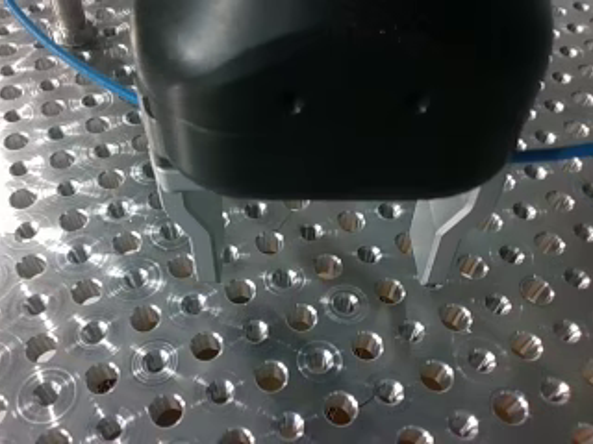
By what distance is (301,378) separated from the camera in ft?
0.496

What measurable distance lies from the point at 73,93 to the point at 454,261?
0.155 meters

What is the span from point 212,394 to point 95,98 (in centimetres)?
12.9

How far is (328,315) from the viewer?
0.164 meters

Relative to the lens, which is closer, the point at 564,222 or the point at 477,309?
the point at 477,309

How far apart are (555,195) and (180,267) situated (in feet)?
0.423

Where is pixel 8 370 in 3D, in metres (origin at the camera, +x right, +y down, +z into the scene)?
(-0.077, 0.040, 0.148)

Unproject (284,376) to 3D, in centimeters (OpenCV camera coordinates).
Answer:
(-0.3, 4.2, 15.2)

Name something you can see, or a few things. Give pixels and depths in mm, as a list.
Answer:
- post (71,19): 228 mm

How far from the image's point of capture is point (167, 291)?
166 millimetres

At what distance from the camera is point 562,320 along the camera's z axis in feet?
0.546

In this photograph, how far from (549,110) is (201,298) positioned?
15.5 cm

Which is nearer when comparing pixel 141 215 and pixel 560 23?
pixel 141 215

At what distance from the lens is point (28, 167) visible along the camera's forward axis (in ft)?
0.636

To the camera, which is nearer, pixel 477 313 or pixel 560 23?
pixel 477 313

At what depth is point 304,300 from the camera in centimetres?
16.6

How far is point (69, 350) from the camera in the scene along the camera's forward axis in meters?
0.153

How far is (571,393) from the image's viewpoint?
153 mm
